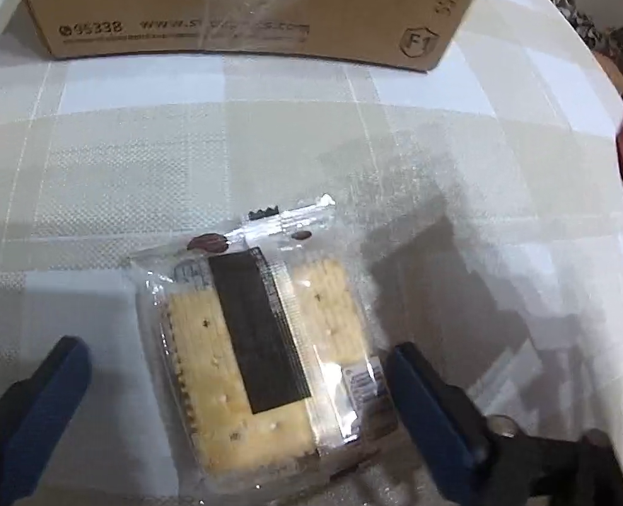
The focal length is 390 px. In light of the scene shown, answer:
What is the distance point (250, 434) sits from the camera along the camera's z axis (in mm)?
105

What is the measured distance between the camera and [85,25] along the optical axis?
0.138 m

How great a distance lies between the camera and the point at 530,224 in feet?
0.565

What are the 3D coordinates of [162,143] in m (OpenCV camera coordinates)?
(-0.061, -0.046, 0.149)

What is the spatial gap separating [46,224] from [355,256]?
0.403 feet

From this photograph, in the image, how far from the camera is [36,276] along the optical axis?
0.393ft

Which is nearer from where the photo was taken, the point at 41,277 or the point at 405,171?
the point at 41,277

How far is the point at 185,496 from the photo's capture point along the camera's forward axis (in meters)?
0.105

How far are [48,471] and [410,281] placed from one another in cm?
15.3

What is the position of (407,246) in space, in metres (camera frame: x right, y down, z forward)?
(0.038, -0.003, 0.152)

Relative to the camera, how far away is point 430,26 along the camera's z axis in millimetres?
165

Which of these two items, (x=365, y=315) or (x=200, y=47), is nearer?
(x=365, y=315)

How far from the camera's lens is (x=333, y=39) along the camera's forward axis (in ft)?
0.560

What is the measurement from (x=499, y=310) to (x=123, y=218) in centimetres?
15.8

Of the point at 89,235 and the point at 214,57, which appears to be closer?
the point at 89,235

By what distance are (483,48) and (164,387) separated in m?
0.271

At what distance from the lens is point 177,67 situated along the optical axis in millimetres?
162
